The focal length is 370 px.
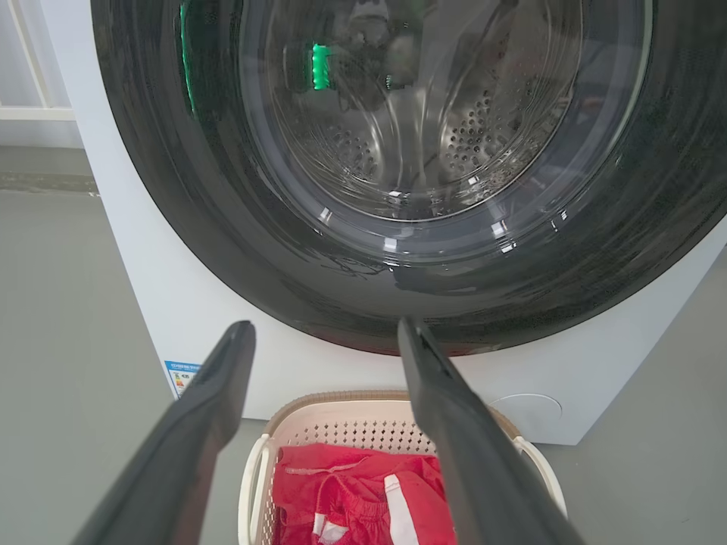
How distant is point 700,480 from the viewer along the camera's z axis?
51.1 cm

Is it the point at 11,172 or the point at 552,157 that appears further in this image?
the point at 11,172

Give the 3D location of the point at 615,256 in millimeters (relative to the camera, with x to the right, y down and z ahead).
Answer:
(204, -13, 310)

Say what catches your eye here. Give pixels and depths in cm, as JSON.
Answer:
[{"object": "drum", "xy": [414, 143], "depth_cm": 30.7}]

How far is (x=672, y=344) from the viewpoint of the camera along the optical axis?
0.736 m

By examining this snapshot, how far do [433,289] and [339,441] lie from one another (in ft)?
0.799

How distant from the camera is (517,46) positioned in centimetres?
26.0

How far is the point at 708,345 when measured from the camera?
745 millimetres

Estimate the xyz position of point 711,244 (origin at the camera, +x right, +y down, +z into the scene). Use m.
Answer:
(0.307, -0.024, 0.335)

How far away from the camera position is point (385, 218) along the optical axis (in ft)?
1.119

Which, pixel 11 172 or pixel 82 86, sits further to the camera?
pixel 11 172

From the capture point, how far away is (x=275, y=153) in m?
0.309

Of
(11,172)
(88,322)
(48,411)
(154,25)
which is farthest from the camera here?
(11,172)

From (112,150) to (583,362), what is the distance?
516 millimetres

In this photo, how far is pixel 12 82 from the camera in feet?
2.896

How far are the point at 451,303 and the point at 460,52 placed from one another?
20.3 centimetres

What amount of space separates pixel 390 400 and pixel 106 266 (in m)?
0.636

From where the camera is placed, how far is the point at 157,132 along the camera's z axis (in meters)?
0.255
